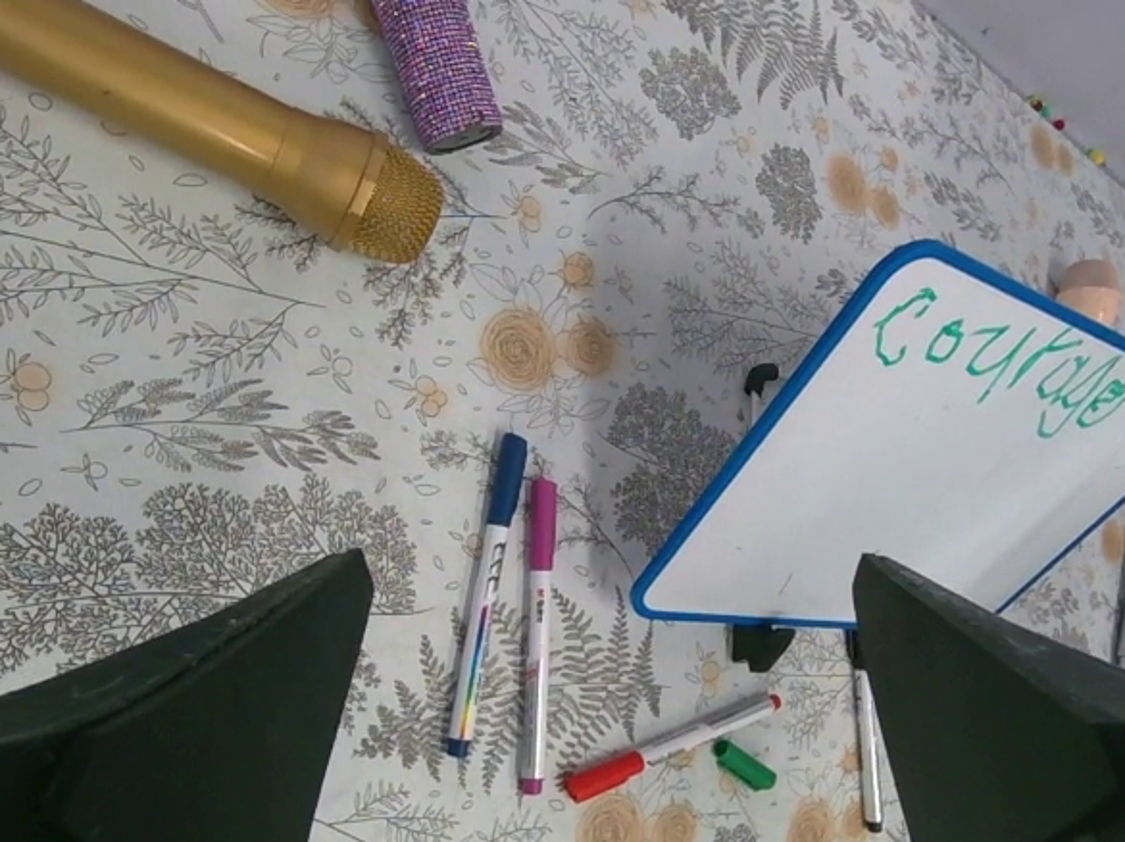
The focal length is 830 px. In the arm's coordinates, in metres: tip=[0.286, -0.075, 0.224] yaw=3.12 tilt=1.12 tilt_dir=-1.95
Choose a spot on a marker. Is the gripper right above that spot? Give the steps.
Marker: at (510, 458)
Spot straight below the gripper: (285, 572)
Gap right in the picture: about 0.092 m
Gap up in the picture: about 0.051 m
Picture right, in the arm's axes = (cos(yaw), sin(yaw)) = (cos(3.12), sin(3.12)) = (-1.000, 0.022)
Picture up, in the arm's axes = (-sin(yaw), cos(yaw)) = (-0.022, -1.000)
Move = gap right * picture right + gap up * picture up = 0.092 * (-1.000, 0.022) + 0.051 * (-0.022, -1.000) = (-0.093, -0.049) m
Goal = tip + move = (0.286, -0.075) + (-0.093, -0.049) = (0.193, -0.124) m
Length of the move = sqrt((-0.093)^2 + (-0.049)^2) = 0.105 m
Lined up (within 0.02 m)? 0.105 >= 0.02, so no
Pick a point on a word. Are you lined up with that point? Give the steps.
Word: at (1087, 398)
Spot straight below the gripper: (285, 572)
Gap right in the picture: about 0.328 m
Gap up in the picture: about 0.084 m
Picture right, in the arm's axes = (cos(yaw), sin(yaw)) = (cos(3.12), sin(3.12)) = (-1.000, 0.022)
Picture up, in the arm's axes = (-sin(yaw), cos(yaw)) = (-0.022, -1.000)
Move = gap right * picture right + gap up * picture up = 0.328 * (-1.000, 0.022) + 0.084 * (-0.022, -1.000) = (-0.330, -0.077) m
Goal = tip + move = (0.286, -0.075) + (-0.330, -0.077) = (-0.044, -0.152) m
Length of the move = sqrt((-0.330)^2 + (-0.077)^2) = 0.339 m
Lined up (within 0.02 m)? 0.339 >= 0.02, so no
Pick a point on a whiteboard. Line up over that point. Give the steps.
Whiteboard: at (970, 423)
Spot straight below the gripper: (285, 572)
Gap right in the picture: about 0.264 m
Gap up in the picture: about 0.068 m
Picture right, in the arm's axes = (cos(yaw), sin(yaw)) = (cos(3.12), sin(3.12)) = (-1.000, 0.022)
Picture up, in the arm's axes = (-sin(yaw), cos(yaw)) = (-0.022, -1.000)
Move = gap right * picture right + gap up * picture up = 0.264 * (-1.000, 0.022) + 0.068 * (-0.022, -1.000) = (-0.265, -0.062) m
Goal = tip + move = (0.286, -0.075) + (-0.265, -0.062) = (0.021, -0.137) m
Length of the move = sqrt((-0.265)^2 + (-0.062)^2) = 0.272 m
Lined up before moving (within 0.02 m)? 0.272 >= 0.02, so no
